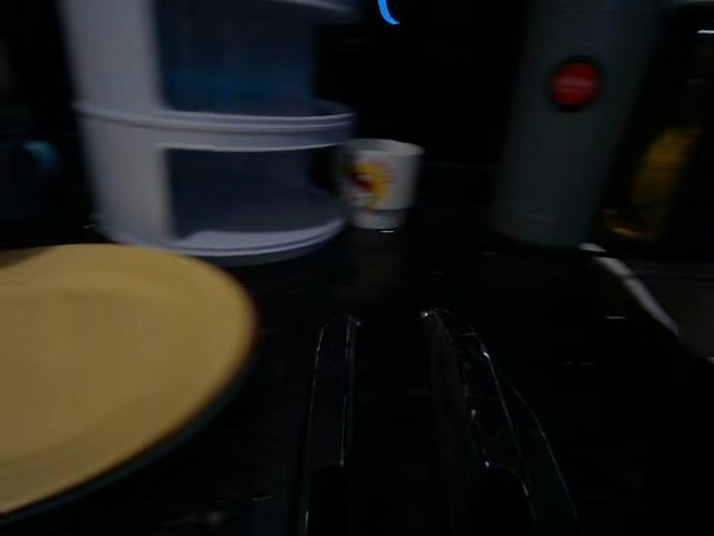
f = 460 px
- What distance is the spot at (233, 389) from the camera at? A rough figure will do. Write numbers in words.
- Twenty-one centimetres.
- How far into the scene is the spot at (383, 170), counting from the camera? A rough figure will do. Write numbers in words.
- Forty-four centimetres.
- depth of the spot at (176, 237)
A rough figure will do. Write numbers in words.
- Thirty-six centimetres.
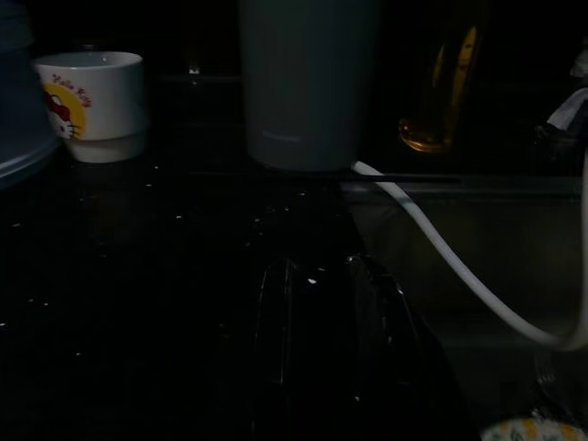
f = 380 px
- What distance is the spot at (337, 68) from the camera at? A rough figure will do. Write numbers in words.
- Twenty-eight centimetres.
- How far into the scene is the spot at (26, 60), counting from the camera? A rough figure will do. Write numbers in words.
- Thirty centimetres.
- depth of the spot at (94, 241)
A rough figure will do. Write numbers in words.
- Twenty-four centimetres.
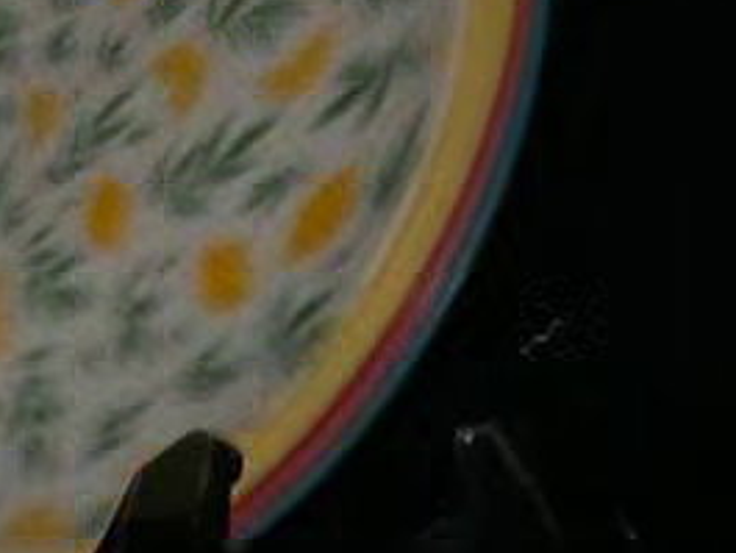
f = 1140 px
- What distance is the spot at (145, 37) from the camera at? A rough figure will do. Write numbers in words.
- Twenty-six centimetres.
- How far into the scene is the spot at (337, 9), counting from the camera? A rough figure will do. Write numbers in words.
- Twenty-three centimetres.
- depth of the spot at (301, 304)
A rough figure will do. Write numbers in words.
- Twenty centimetres.
